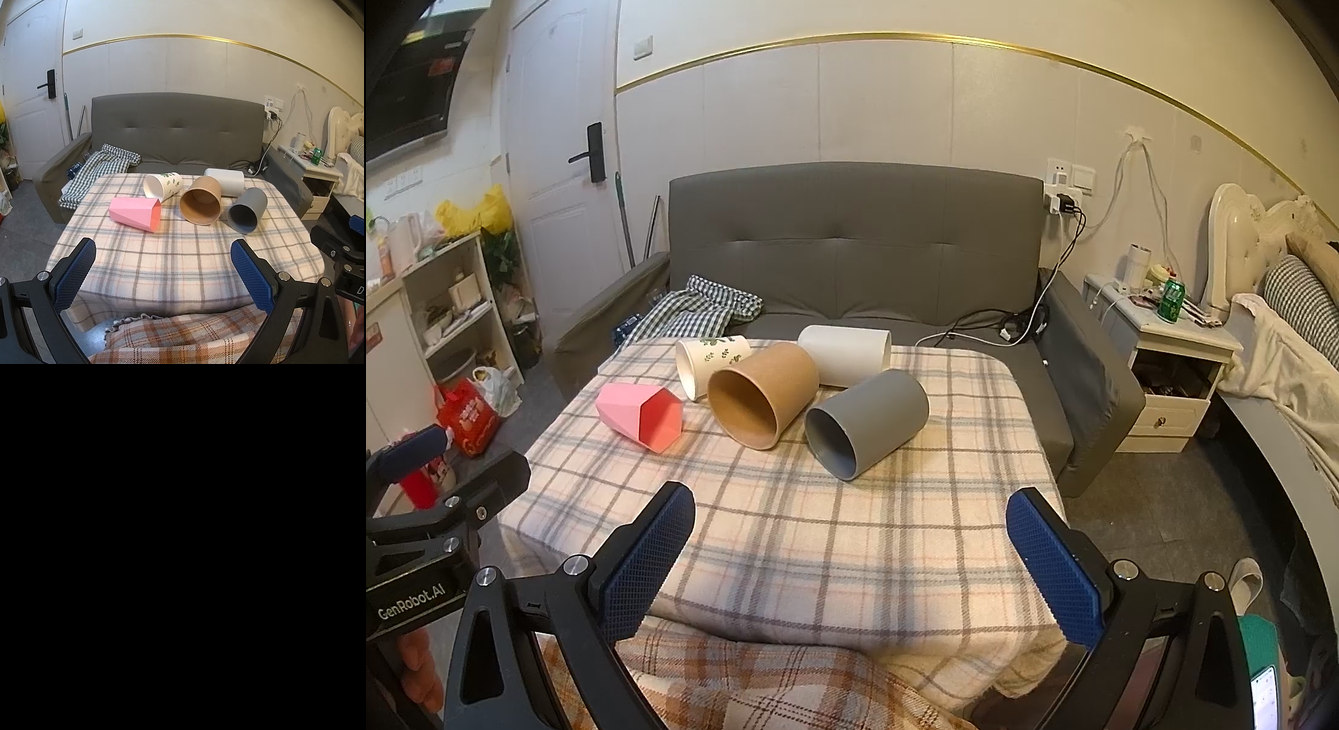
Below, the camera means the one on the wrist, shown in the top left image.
camera-nearest of the plain white cup at [225, 182] and the plaid-covered table at [183, 263] ... the plaid-covered table
the pink faceted cup at [135, 214] distance from lens ... 318 mm
the white leaf-print cup at [164, 186] - width ... 63 mm
the white leaf-print cup at [164, 186] real-world length ... 99 mm
the brown paper cup at [201, 200] z distance from camera ... 401 mm
